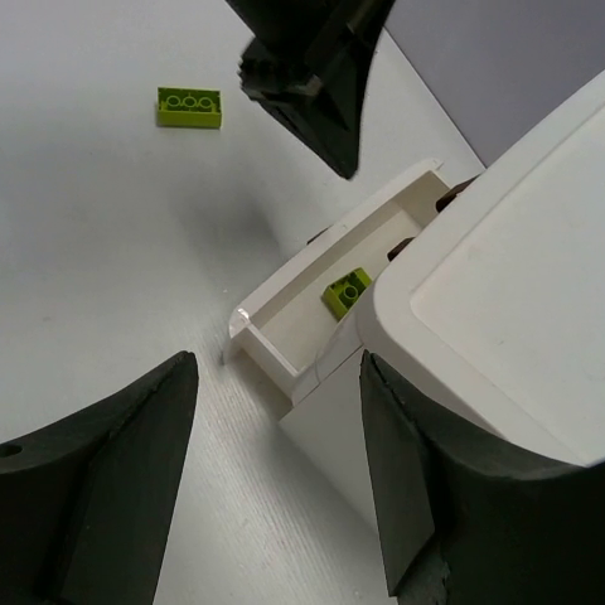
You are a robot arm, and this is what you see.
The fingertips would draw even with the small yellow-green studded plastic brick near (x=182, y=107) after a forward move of 395 millimeters.
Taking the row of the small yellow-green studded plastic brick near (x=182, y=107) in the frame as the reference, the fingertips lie below it.
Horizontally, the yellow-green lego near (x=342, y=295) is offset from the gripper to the right.
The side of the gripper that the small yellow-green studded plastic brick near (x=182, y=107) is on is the left.
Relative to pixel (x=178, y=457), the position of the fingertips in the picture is higher.
